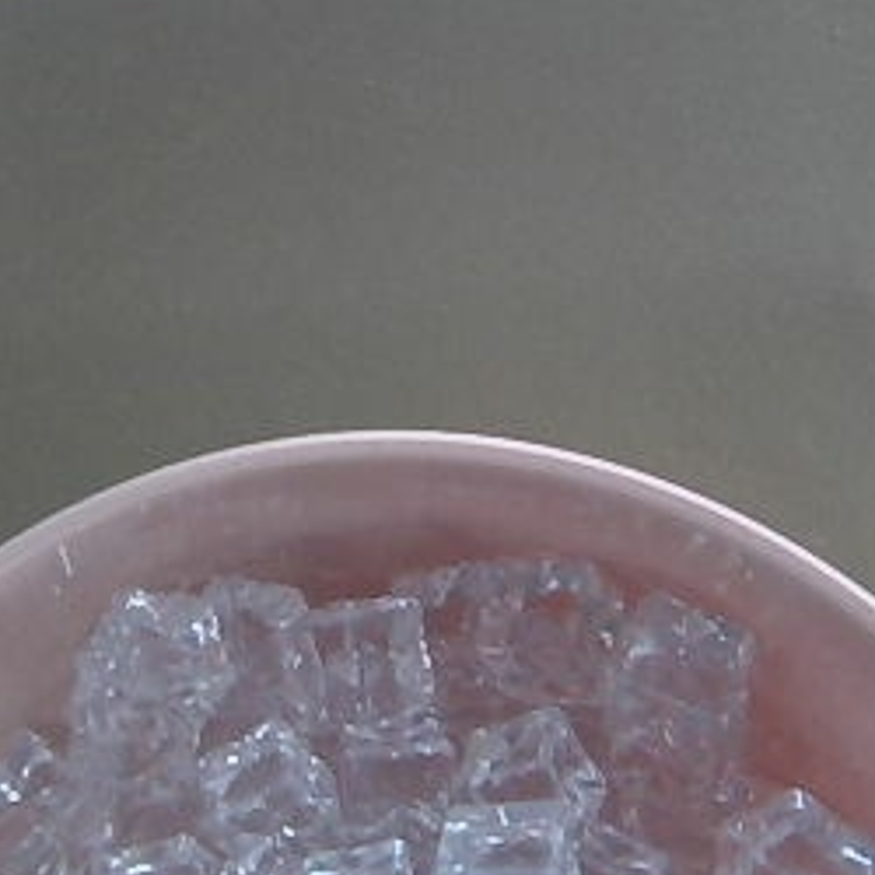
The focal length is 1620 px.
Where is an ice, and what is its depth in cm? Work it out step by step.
Pixel: (526, 757)
Edge pixels: (467, 746), (600, 773)
Size in the image = √((600 - 467)² + (773 - 746)²) = 136 px
True size ≈ 2.3 cm
Distance = focal length × true size / size in the image = 1620 × 2.3 / 136 = 27.4 cm
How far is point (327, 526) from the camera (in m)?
0.248
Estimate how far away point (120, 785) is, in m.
0.273
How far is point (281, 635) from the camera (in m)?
0.269
